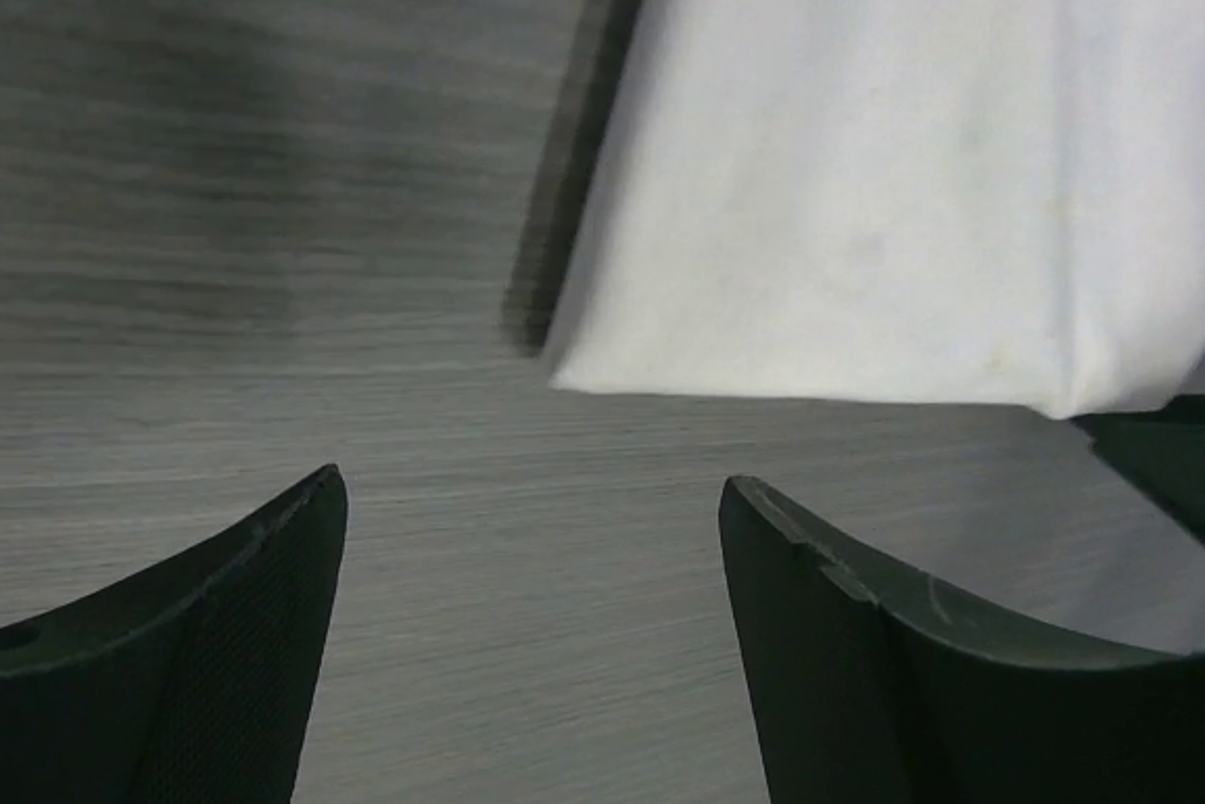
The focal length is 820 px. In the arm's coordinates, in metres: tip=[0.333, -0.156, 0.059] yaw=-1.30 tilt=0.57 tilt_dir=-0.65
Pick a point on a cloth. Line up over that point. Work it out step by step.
Cloth: at (911, 166)
Spot straight below the gripper: (437, 358)
Gap right in the picture ~ 0.118 m
Gap up in the picture ~ 0.036 m
Picture right, in the arm's axes = (cos(yaw), sin(yaw)) = (cos(-1.30), sin(-1.30)) = (0.267, -0.964)
Picture up, in the arm's axes = (-sin(yaw), cos(yaw)) = (0.964, 0.267)
Move = gap right * picture right + gap up * picture up = 0.118 * (0.267, -0.964) + 0.036 * (0.964, 0.267) = (0.066, -0.104) m
Goal = tip + move = (0.333, -0.156) + (0.066, -0.104) = (0.399, -0.260) m
Distance to move = sqrt(0.066**2 + (-0.104)**2) = 0.123 m
Lined up to begin with (within 0.02 m)? 0.123 >= 0.02, so no
